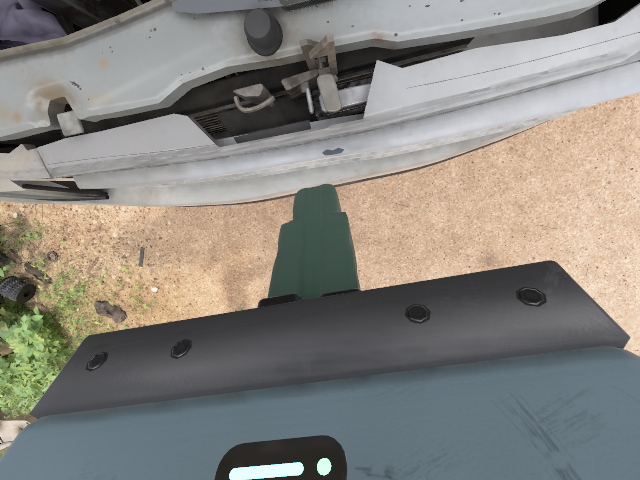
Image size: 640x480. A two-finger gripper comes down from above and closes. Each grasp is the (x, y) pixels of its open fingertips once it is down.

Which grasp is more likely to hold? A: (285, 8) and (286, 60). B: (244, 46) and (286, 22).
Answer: B

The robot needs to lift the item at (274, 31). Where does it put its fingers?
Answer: [[241, 54], [288, 14]]

